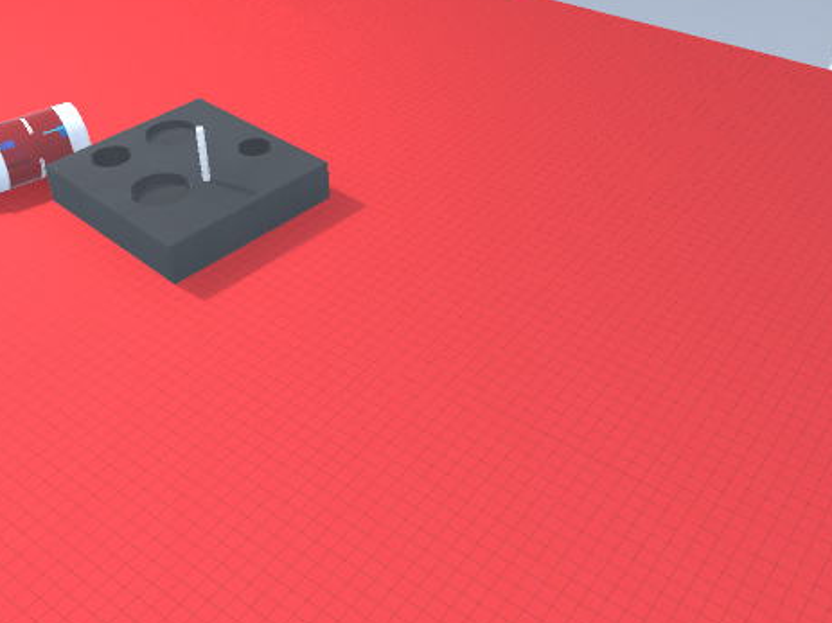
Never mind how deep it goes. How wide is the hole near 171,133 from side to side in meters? 0.042
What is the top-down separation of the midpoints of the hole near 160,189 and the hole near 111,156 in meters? 0.066
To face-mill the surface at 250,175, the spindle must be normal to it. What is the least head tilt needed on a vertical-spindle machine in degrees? 0
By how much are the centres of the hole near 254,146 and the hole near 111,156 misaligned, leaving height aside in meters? 0.109
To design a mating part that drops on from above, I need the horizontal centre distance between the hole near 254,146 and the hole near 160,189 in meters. 0.086
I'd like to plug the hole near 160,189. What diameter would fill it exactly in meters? 0.045
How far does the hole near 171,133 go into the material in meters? 0.007
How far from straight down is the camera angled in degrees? 50
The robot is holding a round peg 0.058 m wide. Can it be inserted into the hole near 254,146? nope
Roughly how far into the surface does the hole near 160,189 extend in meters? 0.009
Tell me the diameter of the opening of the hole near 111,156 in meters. 0.032
